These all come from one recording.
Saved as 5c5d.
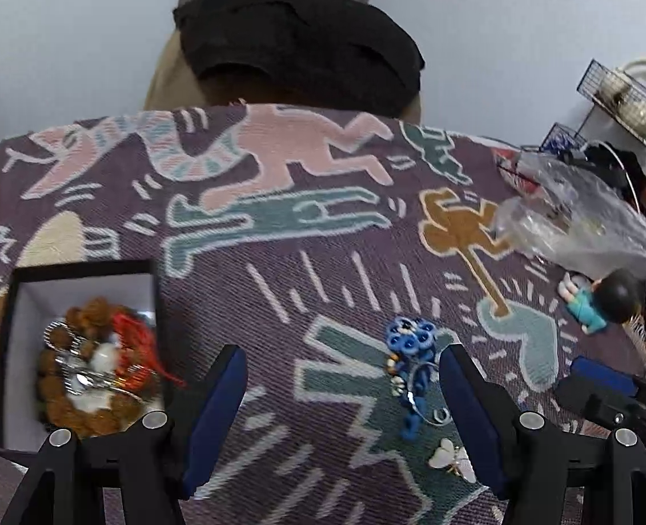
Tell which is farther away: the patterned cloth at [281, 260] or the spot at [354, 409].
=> the patterned cloth at [281, 260]
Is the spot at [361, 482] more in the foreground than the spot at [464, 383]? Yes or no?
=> no
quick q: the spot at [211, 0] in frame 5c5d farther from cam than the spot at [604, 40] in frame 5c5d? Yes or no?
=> no
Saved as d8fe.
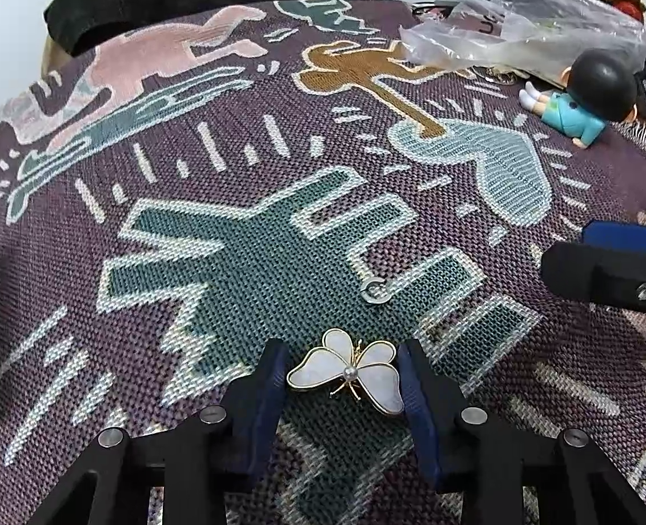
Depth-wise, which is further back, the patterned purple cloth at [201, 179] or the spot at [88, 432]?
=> the patterned purple cloth at [201, 179]
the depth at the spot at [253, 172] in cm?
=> 19.1 centimetres
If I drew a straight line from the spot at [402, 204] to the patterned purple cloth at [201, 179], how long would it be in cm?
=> 11.2 centimetres
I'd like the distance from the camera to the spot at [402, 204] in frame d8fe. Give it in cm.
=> 17.7 centimetres
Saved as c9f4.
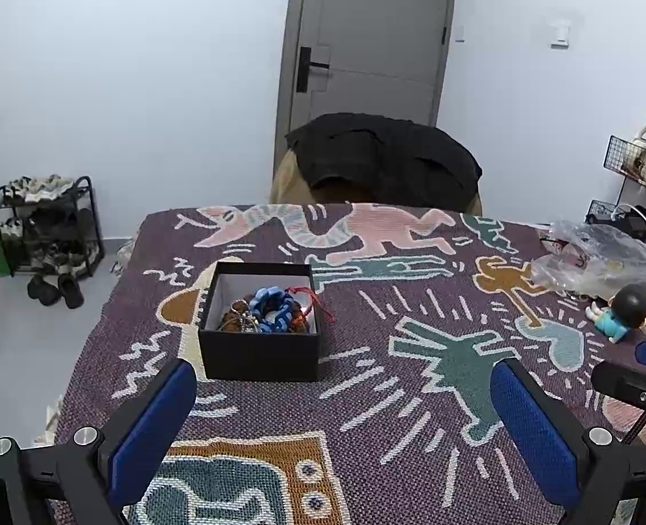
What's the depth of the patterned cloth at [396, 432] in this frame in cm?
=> 26.9 centimetres
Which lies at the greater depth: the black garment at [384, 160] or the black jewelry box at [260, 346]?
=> the black garment
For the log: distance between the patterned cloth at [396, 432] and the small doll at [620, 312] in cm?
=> 37.0 centimetres
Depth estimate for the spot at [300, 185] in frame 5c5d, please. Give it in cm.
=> 36.5 centimetres
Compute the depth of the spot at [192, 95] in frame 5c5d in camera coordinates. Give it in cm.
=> 49.2 centimetres
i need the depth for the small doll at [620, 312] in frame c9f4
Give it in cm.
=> 35.7 centimetres
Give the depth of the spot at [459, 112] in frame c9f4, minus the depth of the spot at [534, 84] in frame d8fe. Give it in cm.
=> 131.5 centimetres
